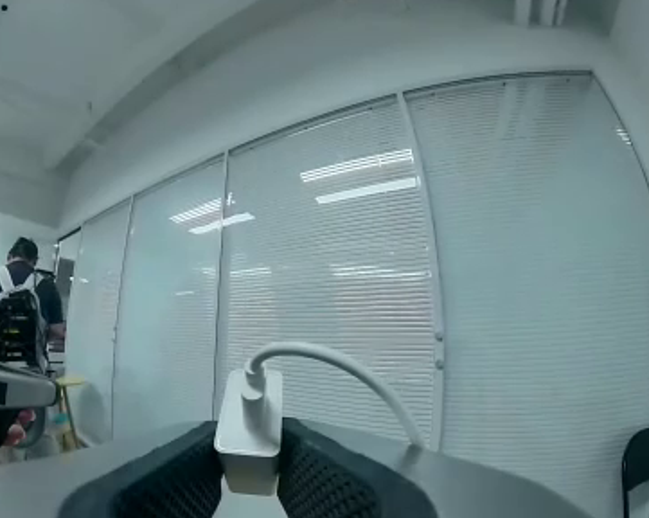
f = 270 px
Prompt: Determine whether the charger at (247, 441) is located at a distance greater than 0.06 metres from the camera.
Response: yep

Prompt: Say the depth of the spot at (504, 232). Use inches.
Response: Depth: 42.6 inches.

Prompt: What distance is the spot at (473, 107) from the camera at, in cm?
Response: The camera is 124.8 centimetres from the spot at (473, 107).

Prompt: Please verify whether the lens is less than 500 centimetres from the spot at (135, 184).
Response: yep

